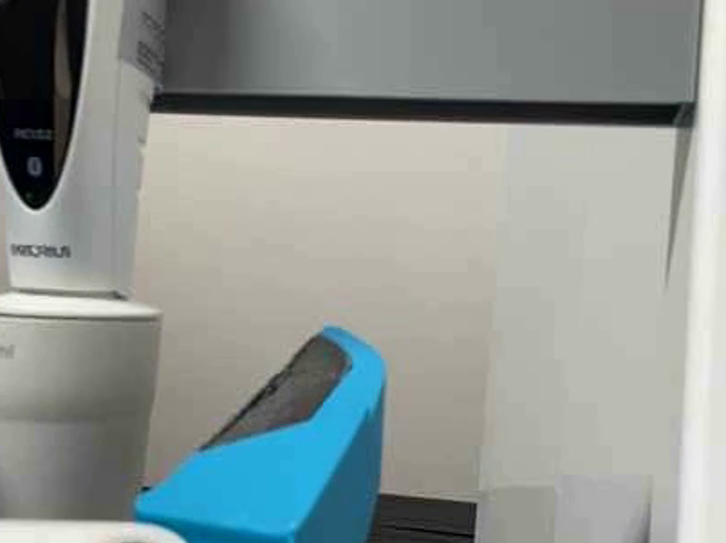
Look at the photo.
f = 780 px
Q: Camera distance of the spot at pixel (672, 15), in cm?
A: The spot at pixel (672, 15) sits about 16.1 centimeters away.
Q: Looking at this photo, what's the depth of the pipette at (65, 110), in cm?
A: I'd say 14.1 centimeters.
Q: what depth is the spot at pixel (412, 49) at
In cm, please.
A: Around 17.3 centimeters.
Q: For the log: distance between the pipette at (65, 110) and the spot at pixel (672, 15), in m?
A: 0.120 meters or so.
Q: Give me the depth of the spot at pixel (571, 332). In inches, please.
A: Roughly 13.0 inches.
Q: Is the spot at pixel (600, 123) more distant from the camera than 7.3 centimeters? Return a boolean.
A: true
